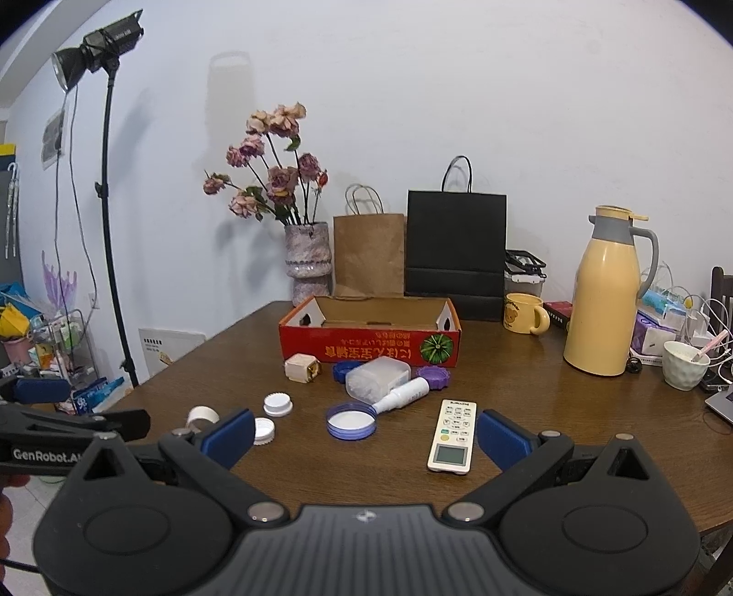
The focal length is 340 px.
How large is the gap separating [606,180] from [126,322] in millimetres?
1988

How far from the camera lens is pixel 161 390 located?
520 mm

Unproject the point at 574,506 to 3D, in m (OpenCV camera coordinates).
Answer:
(0.040, 0.034, 0.051)

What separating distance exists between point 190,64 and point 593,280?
4.829 ft

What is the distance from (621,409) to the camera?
43.0 cm

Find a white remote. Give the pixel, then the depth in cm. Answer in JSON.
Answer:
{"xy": [452, 436], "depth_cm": 39.0}

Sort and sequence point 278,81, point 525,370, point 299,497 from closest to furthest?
point 299,497 < point 525,370 < point 278,81

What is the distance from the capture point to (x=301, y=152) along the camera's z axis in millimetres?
923

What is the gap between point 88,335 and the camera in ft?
4.79

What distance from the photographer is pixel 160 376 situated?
0.57 m

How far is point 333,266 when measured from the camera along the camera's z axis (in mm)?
1018

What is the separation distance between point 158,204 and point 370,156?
33.73 inches

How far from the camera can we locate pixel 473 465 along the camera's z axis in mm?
361

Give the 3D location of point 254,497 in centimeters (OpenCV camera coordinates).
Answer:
(-2.3, 3.3, 6.0)

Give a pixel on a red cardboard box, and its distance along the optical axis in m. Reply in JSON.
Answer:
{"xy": [369, 342], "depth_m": 0.605}

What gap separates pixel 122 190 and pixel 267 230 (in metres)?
0.81

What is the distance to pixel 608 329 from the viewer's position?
512 mm

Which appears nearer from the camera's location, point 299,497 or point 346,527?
point 346,527

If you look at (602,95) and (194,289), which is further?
(194,289)
